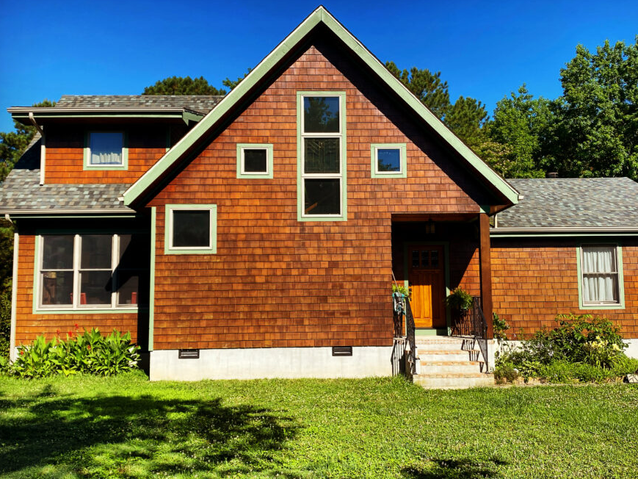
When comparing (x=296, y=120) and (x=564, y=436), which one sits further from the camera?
(x=296, y=120)

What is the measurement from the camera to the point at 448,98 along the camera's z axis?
116 feet

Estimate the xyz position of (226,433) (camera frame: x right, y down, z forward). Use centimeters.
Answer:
(-132, 277, 717)

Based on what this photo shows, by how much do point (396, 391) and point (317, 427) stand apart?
9.66ft

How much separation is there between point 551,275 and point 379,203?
5582mm

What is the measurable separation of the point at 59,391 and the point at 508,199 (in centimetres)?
1049

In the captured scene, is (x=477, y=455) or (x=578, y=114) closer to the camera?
(x=477, y=455)

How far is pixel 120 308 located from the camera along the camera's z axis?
12926 millimetres

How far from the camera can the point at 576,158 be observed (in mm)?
32479

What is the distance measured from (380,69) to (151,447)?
906cm

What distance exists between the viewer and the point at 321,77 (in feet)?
39.7

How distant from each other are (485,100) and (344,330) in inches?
1435

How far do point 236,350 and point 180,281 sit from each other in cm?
206

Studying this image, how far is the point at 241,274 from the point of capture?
38.3ft

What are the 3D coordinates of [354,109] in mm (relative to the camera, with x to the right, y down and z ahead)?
(875, -3124, 12049)

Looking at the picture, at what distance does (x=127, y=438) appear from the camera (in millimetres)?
6975

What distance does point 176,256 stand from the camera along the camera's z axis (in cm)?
1170

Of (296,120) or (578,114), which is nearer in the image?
(296,120)

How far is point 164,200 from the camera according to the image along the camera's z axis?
11.7 metres

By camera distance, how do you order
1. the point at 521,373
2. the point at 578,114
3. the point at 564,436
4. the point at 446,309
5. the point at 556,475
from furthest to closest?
the point at 578,114
the point at 446,309
the point at 521,373
the point at 564,436
the point at 556,475

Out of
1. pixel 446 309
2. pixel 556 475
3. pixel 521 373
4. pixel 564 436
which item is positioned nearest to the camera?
pixel 556 475

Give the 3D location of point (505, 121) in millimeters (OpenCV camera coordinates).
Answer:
(14470, -9131, 38300)

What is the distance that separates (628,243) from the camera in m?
13.6
